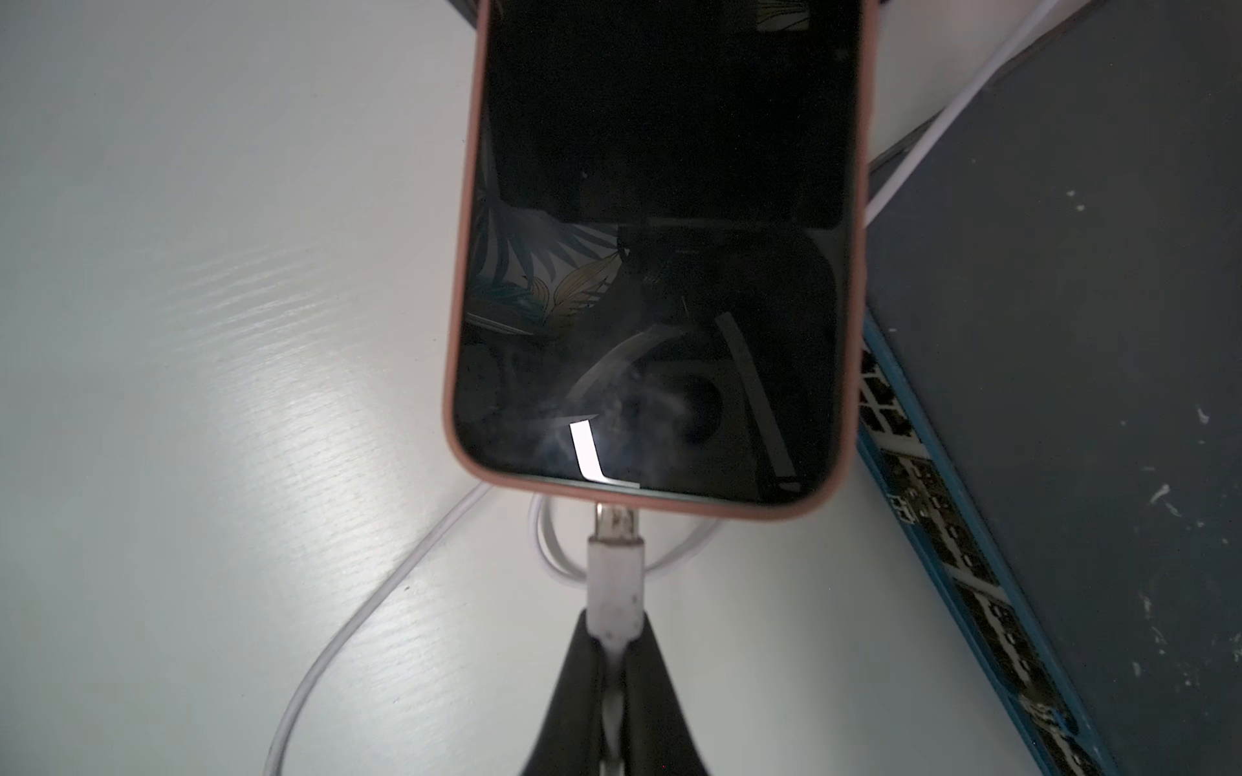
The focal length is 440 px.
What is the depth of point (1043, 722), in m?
0.19
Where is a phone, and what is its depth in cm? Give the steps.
Pixel: (660, 235)
Endpoints: (461, 241), (861, 262)
Size in the image = √((861 − 461)² + (262 − 241)²) = 401 px
True size ≈ 7.1 cm
Depth = focal length × true size / size in the image = 440 × 7.1 / 401 = 7.8 cm
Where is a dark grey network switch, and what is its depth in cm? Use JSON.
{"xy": [1076, 301], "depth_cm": 16.5}
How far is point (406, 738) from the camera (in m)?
0.17
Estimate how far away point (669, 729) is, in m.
0.06
